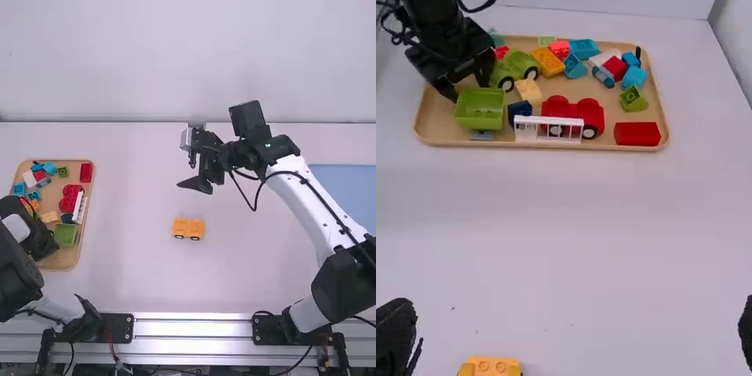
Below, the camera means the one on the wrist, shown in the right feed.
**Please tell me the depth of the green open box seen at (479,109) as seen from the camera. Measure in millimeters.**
The green open box seen at (479,109) sits about 497 millimeters away.

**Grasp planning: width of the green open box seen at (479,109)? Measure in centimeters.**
It's about 6.7 centimeters across.

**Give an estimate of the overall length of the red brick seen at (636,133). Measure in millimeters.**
68 millimeters, roughly.

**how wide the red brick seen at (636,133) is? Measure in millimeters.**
Best guess: 37 millimeters.

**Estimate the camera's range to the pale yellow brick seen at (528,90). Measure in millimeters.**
538 millimeters from the camera.

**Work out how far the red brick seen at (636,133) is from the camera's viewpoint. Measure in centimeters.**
51.1 centimeters, roughly.

